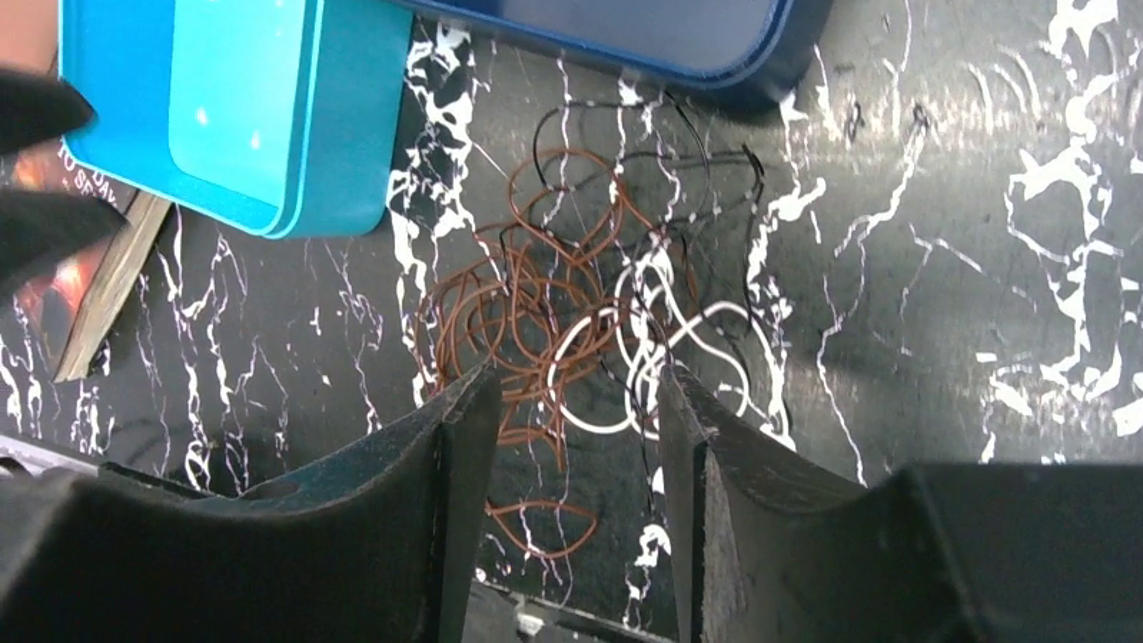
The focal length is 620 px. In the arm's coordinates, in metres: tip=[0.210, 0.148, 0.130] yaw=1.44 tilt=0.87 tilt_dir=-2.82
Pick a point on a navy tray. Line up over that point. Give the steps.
Navy tray: pixel (710, 20)
Going straight down, the gripper lands at: (717, 318)
Gap right in the image ≈ -0.003 m
Gap up in the image ≈ 0.116 m
Image right, in the arm's axes = (cos(yaw), sin(yaw)) = (cos(1.44), sin(1.44)) = (0.130, 0.991)
Image up, in the arm's axes = (-sin(yaw), cos(yaw)) = (-0.991, 0.130)
Move = gap right · image right + gap up · image up = -0.003 · (0.130, 0.991) + 0.116 · (-0.991, 0.130) = (-0.115, 0.012) m
New position = tip + move = (0.210, 0.148) + (-0.115, 0.012) = (0.095, 0.160) m
Distance to move = √((-0.115)² + 0.012²) = 0.116 m
Lined up to begin with (within 0.02 m)? 0.116 ≥ 0.02, so no
